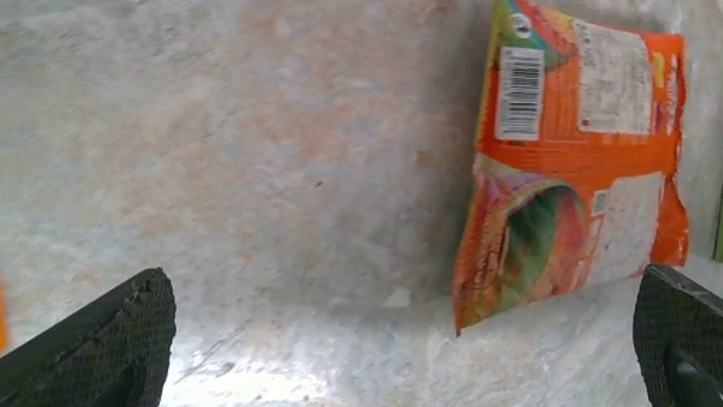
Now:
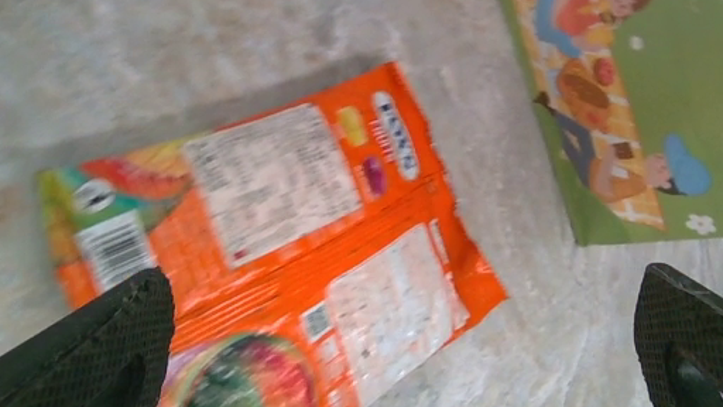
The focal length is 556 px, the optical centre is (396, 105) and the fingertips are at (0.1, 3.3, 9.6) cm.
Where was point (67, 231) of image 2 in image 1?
[498, 42]
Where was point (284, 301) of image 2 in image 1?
[592, 174]
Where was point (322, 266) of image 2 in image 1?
[617, 163]
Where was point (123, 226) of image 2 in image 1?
[533, 58]
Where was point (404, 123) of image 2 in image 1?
[677, 89]
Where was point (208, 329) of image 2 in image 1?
[551, 166]
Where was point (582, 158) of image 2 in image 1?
out of view
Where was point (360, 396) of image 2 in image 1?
[589, 276]
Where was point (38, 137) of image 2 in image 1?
out of view
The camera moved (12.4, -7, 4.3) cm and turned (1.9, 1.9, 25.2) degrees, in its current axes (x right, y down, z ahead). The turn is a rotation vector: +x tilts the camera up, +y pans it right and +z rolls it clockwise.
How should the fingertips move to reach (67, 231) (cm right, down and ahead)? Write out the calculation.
In image 1: (498, 42)
Lens distortion: small
Corrected for the turn = (498, 42) rotated by (-1.9, -1.9, -25.2) degrees = (447, 27)
Parallax in x = 447 - 67 = 380 px
Pixels from centre = 447 - 396 = 51 px
Depth = (focal length * move right - pixels from centre * move ahead) / parallax = (556 * 12.4 - 51 * 4.3) / 380 = (6894.4 - 219.3) / 380 = 6675.1 / 380 = 17.6 cm
Right of the camera ~ -10.6 cm
Down from the camera ~ 4.0 cm
From the fingertips = (right, down, depth) - fingertips = (-10.6, 4.0, 17.6) - (0.1, 3.3, 9.6) = (-10.7, 0.7, 8.0) cm
Between the fingers? no
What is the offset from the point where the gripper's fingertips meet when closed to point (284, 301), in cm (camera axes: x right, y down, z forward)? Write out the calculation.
In image 1: (592, 174)
Lens distortion: small
Corrected for the turn = (592, 174) rotated by (-1.9, -1.9, -25.2) degrees = (587, 106)
Parallax in x = 587 - 284 = 303 px
Pixels from centre = 587 - 396 = 191 px
Depth = (focal length * move right - pixels from centre * move ahead) / parallax = (556 * 12.4 - 191 * 4.3) / 303 = (6894.4 - 821.3) / 303 = 6073.1 / 303 = 20.0 cm
Right of the camera = (x - centre x) * depth / focal length = (284 - 396) * 20.0 / 556 = -4.0 cm
Down from the camera = (y - centre y) * depth / focal length = (301 - 105) * 20.0 / 556 = 7.1 cm
From the fingertips = (right, down, depth) - fingertips = (-4.0, 7.1, 20.0) - (0.1, 3.3, 9.6) = (-4.1, 3.8, 10.4) cm
Between the fingers? no
